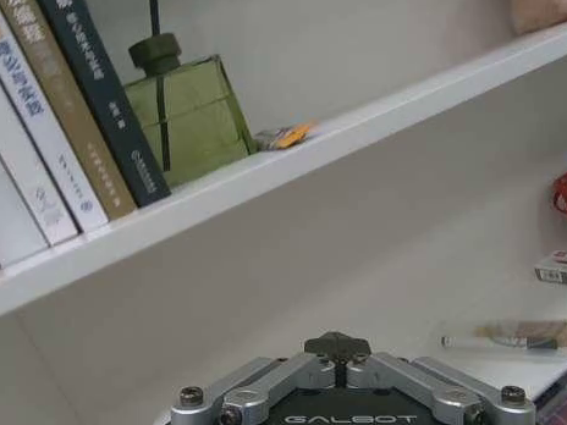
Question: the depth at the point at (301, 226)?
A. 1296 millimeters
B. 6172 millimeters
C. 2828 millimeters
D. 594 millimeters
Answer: D

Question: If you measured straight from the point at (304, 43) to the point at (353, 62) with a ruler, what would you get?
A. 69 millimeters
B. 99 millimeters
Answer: A

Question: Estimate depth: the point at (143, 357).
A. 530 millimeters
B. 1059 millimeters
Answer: A

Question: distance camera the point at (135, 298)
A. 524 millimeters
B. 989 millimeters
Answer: A

